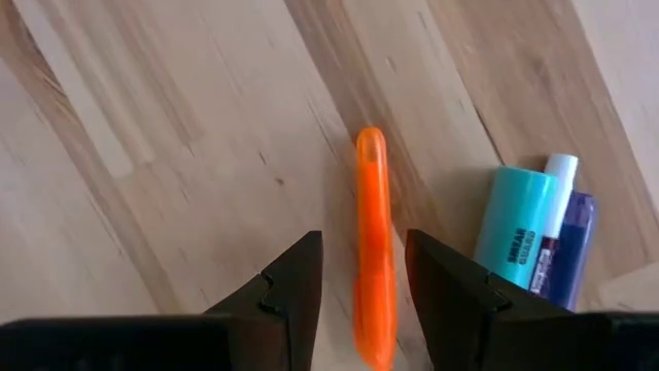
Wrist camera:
### Relative to the gripper, how far over to the left or right is the teal marker @ (517,232)?
0.048 m right

### Left or right of the claw is the purple marker @ (571,242)?
Right

### Where do I need to move, side to side and up and down, to be pointing at the orange marker @ (373,247)?
0.003 m right, 0.006 m down

### Teleop check — nudging the hand 0.02 m forward, would it still be short of the orange marker @ (373,247)?
No

